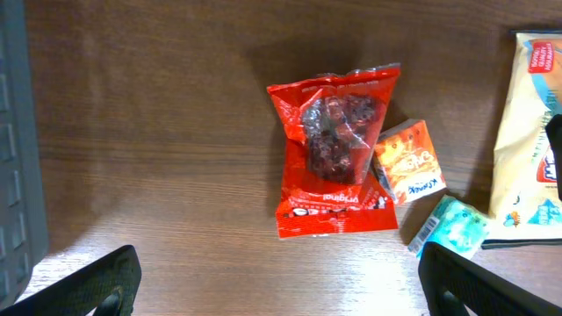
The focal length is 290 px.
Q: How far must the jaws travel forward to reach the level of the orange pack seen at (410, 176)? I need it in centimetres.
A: Around 17.0 centimetres to go.
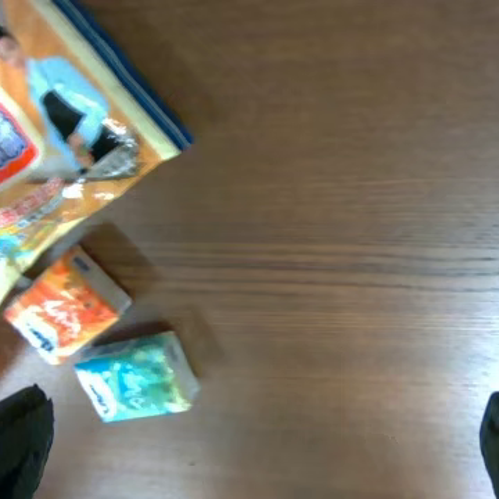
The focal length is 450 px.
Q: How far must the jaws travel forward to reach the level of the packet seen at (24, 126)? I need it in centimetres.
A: Around 18.1 centimetres to go.
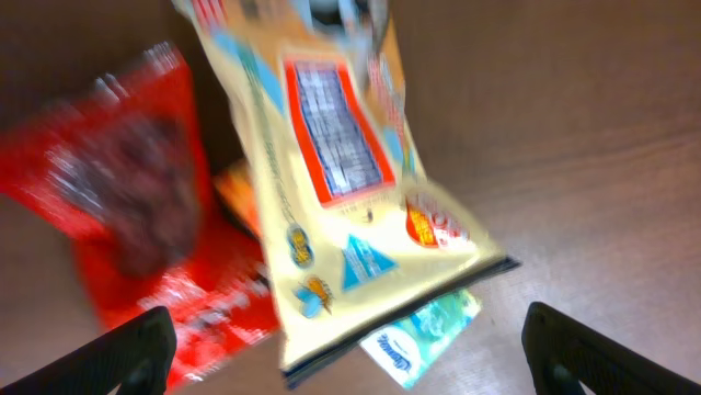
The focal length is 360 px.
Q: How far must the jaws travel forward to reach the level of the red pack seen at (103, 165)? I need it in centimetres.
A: Around 9.1 centimetres to go.
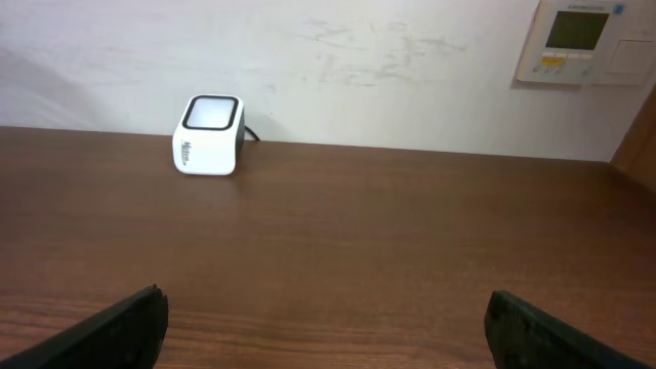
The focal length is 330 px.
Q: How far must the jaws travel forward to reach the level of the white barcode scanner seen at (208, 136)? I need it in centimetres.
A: Around 38.8 centimetres to go.
